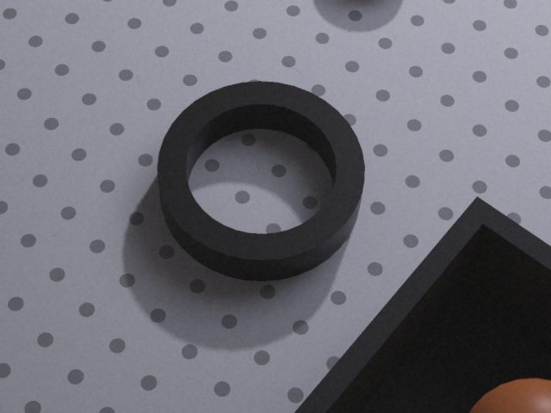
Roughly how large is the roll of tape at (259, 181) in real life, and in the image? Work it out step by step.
Real size ≈ 10.3 cm
Endpoints: (158, 181), (363, 181)
Size in pixels = 363 - 158 = 205 px
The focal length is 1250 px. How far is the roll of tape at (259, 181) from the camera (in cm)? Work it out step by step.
Distance = focal length * real size / size in pixels = 1250 * 10.3 / 205 = 62.8 cm
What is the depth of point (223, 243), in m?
0.607
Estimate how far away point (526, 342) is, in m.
0.608
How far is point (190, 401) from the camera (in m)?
0.592
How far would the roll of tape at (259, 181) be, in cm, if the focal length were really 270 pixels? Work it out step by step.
Distance = focal length * real size / size in pixels = 270 * 10.3 / 205 = 13.6 cm
